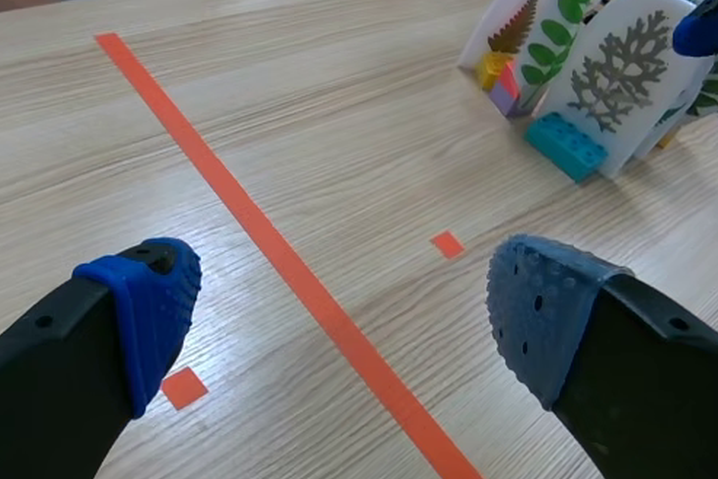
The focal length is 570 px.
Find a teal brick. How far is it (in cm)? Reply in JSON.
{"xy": [567, 146], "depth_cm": 49.6}
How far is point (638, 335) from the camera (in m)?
0.086
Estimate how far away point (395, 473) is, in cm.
30.9
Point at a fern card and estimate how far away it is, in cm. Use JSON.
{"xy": [513, 25], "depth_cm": 52.6}
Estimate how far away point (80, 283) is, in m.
0.098
